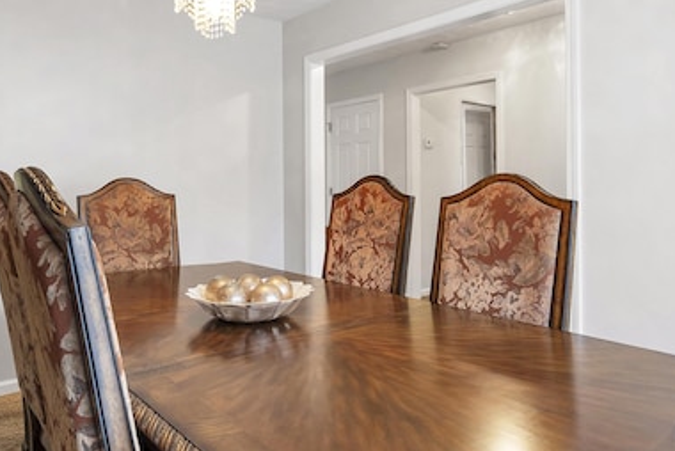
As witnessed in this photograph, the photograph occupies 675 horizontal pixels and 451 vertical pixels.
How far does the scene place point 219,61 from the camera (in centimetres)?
372

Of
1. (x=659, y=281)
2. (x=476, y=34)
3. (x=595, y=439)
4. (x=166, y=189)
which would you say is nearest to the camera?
(x=595, y=439)

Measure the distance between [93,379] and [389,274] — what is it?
160 cm

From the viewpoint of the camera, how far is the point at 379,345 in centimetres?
127

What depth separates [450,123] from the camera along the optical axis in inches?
198

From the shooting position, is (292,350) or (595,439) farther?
(292,350)

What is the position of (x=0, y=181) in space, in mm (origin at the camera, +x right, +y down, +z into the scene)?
(-627, -81, 967)

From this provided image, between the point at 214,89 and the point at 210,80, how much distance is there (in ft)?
0.21

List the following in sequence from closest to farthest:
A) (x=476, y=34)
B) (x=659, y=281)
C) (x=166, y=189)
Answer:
(x=659, y=281) → (x=166, y=189) → (x=476, y=34)

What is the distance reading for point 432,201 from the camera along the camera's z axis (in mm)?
5022

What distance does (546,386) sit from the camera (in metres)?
1.03

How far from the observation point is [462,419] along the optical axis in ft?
2.85

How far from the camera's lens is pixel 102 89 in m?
3.19

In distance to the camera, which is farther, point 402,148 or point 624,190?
point 402,148

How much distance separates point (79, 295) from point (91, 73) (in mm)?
2956

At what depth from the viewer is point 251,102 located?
392 centimetres

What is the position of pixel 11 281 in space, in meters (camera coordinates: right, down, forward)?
(-0.64, 0.11, 1.03)

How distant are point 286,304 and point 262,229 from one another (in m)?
2.57

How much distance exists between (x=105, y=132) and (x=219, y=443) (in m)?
2.87

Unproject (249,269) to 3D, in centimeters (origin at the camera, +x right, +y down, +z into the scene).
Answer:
(-40, 19, 243)

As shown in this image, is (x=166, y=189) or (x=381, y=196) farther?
(x=166, y=189)

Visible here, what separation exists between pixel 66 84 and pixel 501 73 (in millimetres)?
3153

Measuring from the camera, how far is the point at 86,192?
10.4 ft
